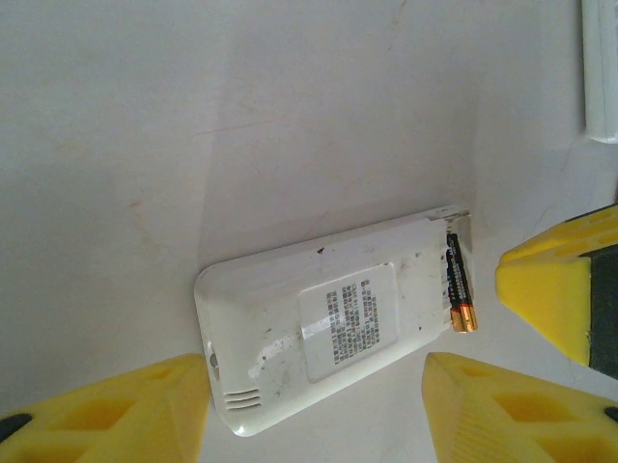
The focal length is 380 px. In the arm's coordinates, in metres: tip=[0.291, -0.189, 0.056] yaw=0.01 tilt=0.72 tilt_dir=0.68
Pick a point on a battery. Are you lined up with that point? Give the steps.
Battery: pixel (457, 279)
Going straight down, the gripper lands at: (275, 349)
Offset right in the picture ≈ 0.088 m
Offset up in the picture ≈ 0.012 m
Picture right, in the arm's axes = (cos(yaw), sin(yaw)) = (cos(0.01), sin(0.01)) = (1.000, 0.010)
Picture up, in the arm's axes = (-sin(yaw), cos(yaw)) = (-0.010, 1.000)
Move = offset right · picture right + offset up · picture up = 0.088 · (1.000, 0.010) + 0.012 · (-0.010, 1.000) = (0.088, 0.013) m
Goal = tip + move = (0.291, -0.189) + (0.088, 0.013) = (0.379, -0.176) m
Length of the move = √(0.088² + 0.013²) = 0.089 m
Lined up (within 0.02 m)? 0.089 ≥ 0.02, so no
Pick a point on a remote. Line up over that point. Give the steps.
Remote: pixel (319, 338)
Going straight down, the gripper lands at: (275, 349)
Offset right in the picture ≈ 0.016 m
Offset up in the picture ≈ 0.001 m
Picture right, in the arm's axes = (cos(yaw), sin(yaw)) = (cos(0.01), sin(0.01)) = (1.000, 0.010)
Picture up, in the arm's axes = (-sin(yaw), cos(yaw)) = (-0.010, 1.000)
Move = offset right · picture right + offset up · picture up = 0.016 · (1.000, 0.010) + 0.001 · (-0.010, 1.000) = (0.016, 0.001) m
Goal = tip + move = (0.291, -0.189) + (0.016, 0.001) = (0.307, -0.188) m
Length of the move = √(0.016² + 0.001²) = 0.016 m
Already lined up (within 0.02 m)? 0.016 < 0.02, so yes
